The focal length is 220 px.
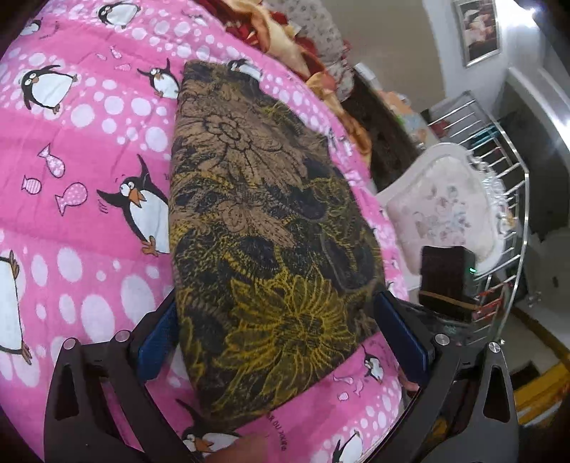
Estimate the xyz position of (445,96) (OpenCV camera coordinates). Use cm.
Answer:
(174.0, -145.4, 150.1)

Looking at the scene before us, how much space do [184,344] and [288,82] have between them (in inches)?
13.00

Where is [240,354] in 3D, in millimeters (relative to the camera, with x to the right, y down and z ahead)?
(-20, 57, 90)

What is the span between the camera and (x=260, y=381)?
0.088m

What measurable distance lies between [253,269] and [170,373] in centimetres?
6.9

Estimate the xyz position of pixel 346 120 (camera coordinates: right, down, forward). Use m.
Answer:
(0.194, -0.341, 0.582)

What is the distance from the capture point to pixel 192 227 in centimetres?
9.9

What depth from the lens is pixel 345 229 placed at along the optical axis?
19.9 cm

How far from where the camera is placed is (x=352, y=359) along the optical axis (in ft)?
0.596

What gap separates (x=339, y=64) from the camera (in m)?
0.886

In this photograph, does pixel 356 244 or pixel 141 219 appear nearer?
pixel 141 219

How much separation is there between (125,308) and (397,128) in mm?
1353

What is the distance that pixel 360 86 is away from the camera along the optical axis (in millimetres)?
1145

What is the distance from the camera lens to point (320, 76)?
0.414 meters

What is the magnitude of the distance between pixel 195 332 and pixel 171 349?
0.019 metres

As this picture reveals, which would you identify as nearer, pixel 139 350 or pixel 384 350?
pixel 139 350

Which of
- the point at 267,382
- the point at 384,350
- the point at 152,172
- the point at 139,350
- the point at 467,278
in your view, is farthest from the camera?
the point at 384,350

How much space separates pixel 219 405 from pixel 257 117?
0.211m

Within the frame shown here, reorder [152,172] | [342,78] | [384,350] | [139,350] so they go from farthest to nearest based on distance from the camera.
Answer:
[342,78]
[384,350]
[152,172]
[139,350]

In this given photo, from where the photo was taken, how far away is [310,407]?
0.121 m

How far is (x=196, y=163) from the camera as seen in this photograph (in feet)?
0.363

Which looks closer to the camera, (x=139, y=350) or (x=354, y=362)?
(x=139, y=350)

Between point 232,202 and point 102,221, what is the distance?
7.2 centimetres
